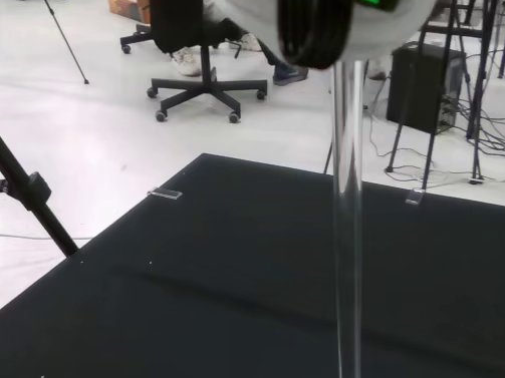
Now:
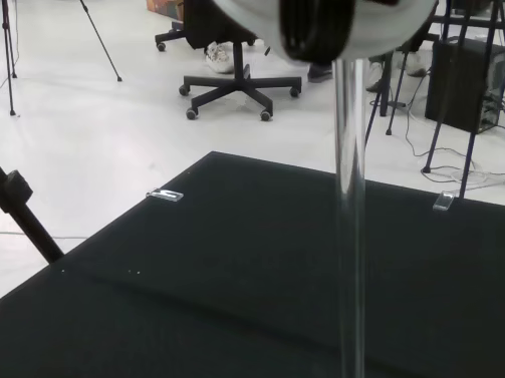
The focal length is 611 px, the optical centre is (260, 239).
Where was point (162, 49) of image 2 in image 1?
[127, 52]
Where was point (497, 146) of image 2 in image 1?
[455, 146]
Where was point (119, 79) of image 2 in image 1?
[86, 82]
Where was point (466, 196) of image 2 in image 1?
[431, 192]
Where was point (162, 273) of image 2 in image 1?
[172, 262]
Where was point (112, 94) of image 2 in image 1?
[80, 97]
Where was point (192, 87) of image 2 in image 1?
[160, 90]
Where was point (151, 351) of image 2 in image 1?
[172, 328]
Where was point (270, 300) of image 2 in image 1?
[271, 284]
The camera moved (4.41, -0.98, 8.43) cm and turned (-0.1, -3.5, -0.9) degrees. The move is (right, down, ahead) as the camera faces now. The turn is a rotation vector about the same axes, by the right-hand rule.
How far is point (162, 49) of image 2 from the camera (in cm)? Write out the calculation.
Match in image 1: (127, 52)
Lens distortion: small
Without the rotation = (127, 52) rotated by (0.1, 3.5, 0.9) degrees = (168, 51)
Parallax in x = 168 - 162 = 6 px, too small to triangulate
Depth by eye ≈ 424.8 cm
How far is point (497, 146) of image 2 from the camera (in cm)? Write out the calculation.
Match in image 1: (455, 146)
Lens distortion: small
Without the rotation = (455, 146) rotated by (0.1, 3.5, 0.9) degrees = (499, 146)
Parallax in x = 499 - 497 = 2 px, too small to triangulate
Depth by eye ≈ 273.0 cm
